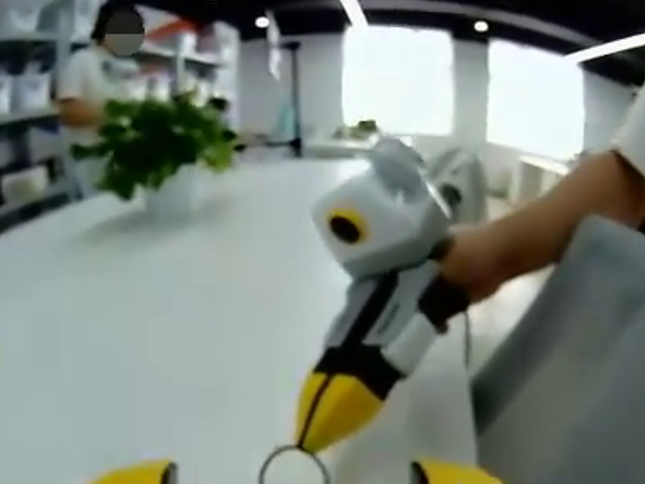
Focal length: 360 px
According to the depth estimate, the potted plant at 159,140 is 69 centimeters from the camera.
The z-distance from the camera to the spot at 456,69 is 439 centimeters.
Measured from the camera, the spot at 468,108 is 451 centimeters away.
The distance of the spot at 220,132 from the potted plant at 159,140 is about 14 centimeters.
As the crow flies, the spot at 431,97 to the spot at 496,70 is 107 centimeters.
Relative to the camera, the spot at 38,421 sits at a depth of 21 centimeters.
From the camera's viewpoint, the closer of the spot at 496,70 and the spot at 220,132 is the spot at 220,132.
